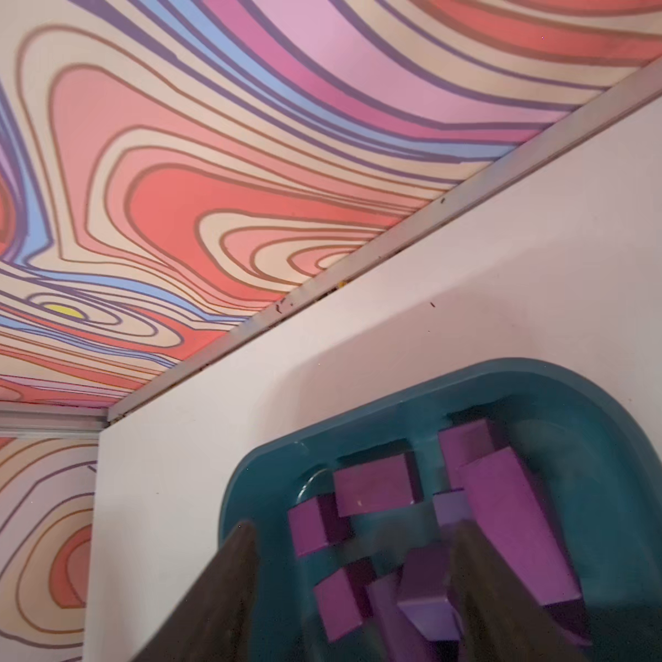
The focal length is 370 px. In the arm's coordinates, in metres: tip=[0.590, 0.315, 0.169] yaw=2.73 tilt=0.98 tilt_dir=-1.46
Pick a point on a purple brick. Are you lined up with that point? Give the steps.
Purple brick: at (501, 490)
Where the gripper would land if it went straight down: (489, 510)
Gap right in the picture ≈ 0.007 m
Gap up in the picture ≈ 0.009 m
Picture right, in the arm's axes = (cos(yaw), sin(yaw)) = (cos(2.73), sin(2.73)) = (-0.916, 0.400)
Picture up, in the arm's axes = (-sin(yaw), cos(yaw)) = (-0.400, -0.916)
Move = gap right × picture right + gap up × picture up = 0.007 × (-0.916, 0.400) + 0.009 × (-0.400, -0.916) = (-0.010, -0.005) m
New position = tip + move = (0.590, 0.315) + (-0.010, -0.005) = (0.580, 0.310) m
Distance to move = √((-0.010)² + (-0.005)²) = 0.011 m
Lined up (within 0.02 m)? 0.011 < 0.02, so yes
